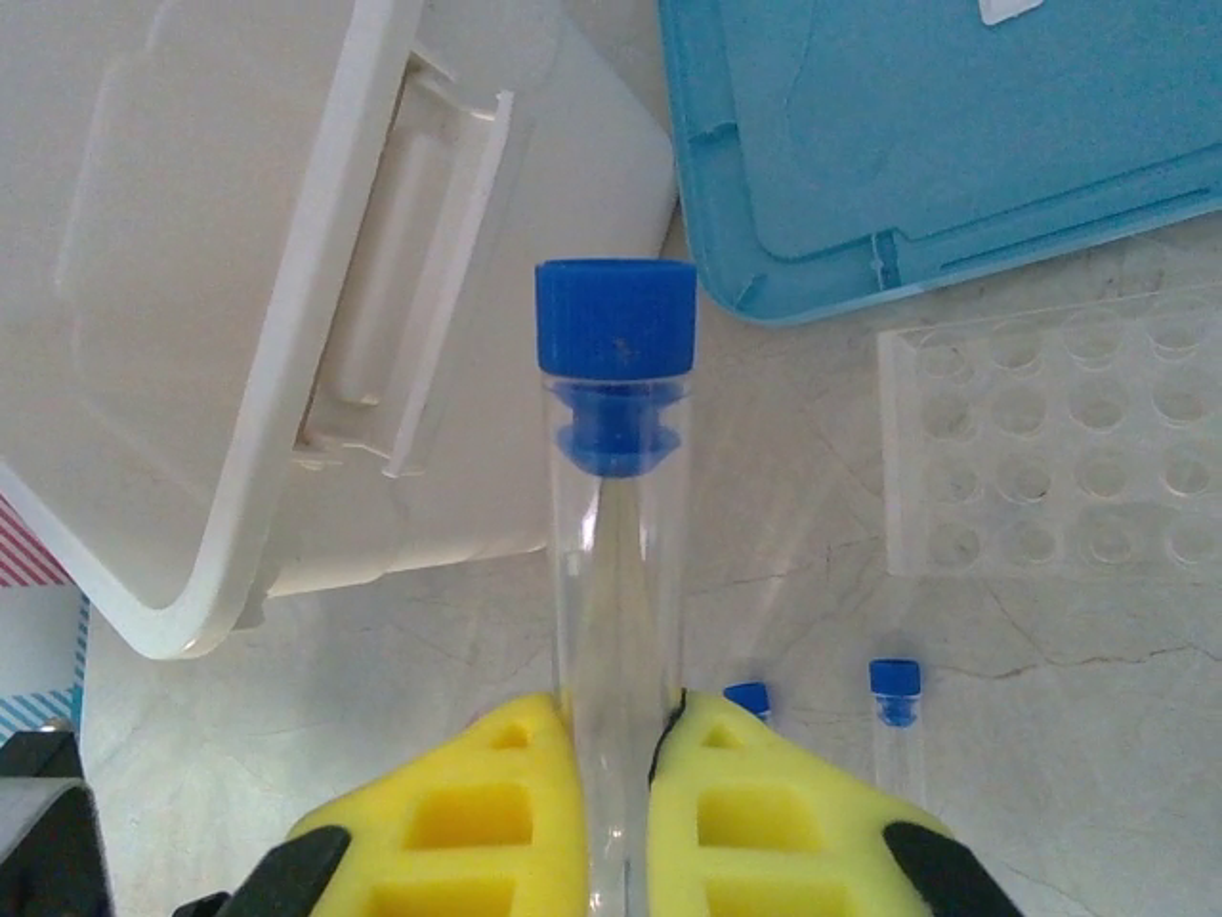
To pick up the blue cap at (617, 319), how wide is it across? Reply in plain English.
=> Roughly 0.015 m.
Okay, the blue cap at (617, 319) versus the blue lid at (881, 151): which one's closer to the camera? Reply in plain English.
=> Should be the blue cap.
